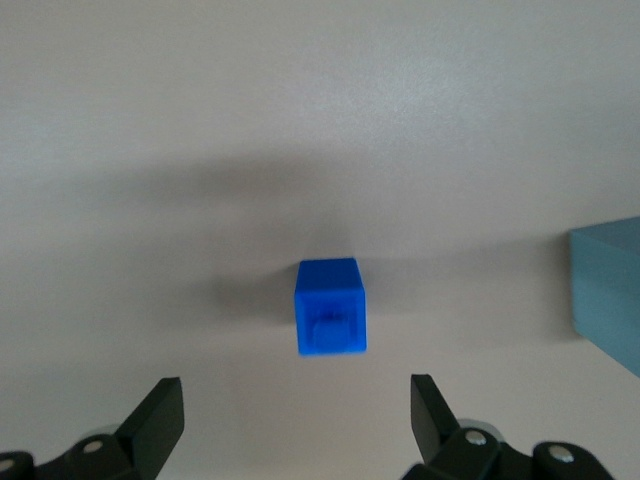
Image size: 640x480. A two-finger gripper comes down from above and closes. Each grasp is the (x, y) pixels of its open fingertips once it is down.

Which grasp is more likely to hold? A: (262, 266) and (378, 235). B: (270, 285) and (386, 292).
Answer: B

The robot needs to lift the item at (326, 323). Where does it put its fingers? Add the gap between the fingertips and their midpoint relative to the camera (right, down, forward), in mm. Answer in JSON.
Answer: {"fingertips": [[280, 306], [376, 303]], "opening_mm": 65, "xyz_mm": [3, 44, 262]}

